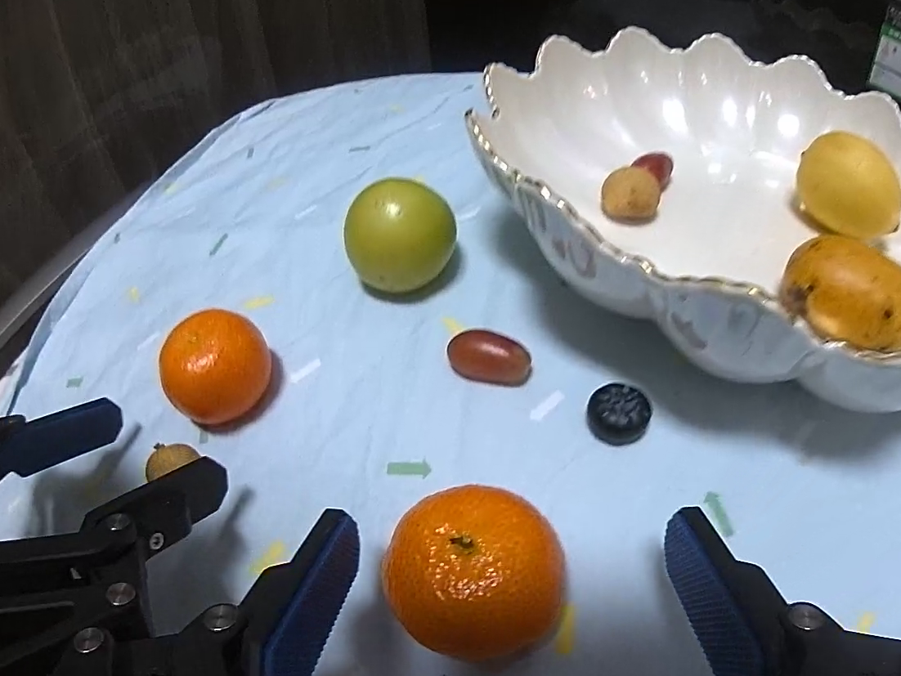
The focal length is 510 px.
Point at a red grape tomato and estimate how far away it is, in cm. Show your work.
Location: (488, 356)
Edges: (447, 350), (531, 364)
Span in the image = √((531 − 447)² + (364 − 350)²) = 85 px
Physical span ≈ 3.1 cm
Distance = focal length × physical span ÷ span in the image = 510 × 3.1 ÷ 85 = 18.6 cm
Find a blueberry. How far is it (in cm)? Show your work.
Location: (619, 414)
Edges: (586, 407), (649, 422)
Span in the image = √((649 − 586)² + (422 − 407)²) = 65 px
Physical span ≈ 2.2 cm
Distance = focal length × physical span ÷ span in the image = 510 × 2.2 ÷ 65 = 17.3 cm
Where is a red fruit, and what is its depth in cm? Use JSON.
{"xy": [653, 166], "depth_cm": 23.5}
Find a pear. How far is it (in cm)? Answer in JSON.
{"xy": [858, 293], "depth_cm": 15.8}
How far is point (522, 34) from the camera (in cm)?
50.2
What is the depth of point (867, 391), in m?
0.123
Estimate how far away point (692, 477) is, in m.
0.158
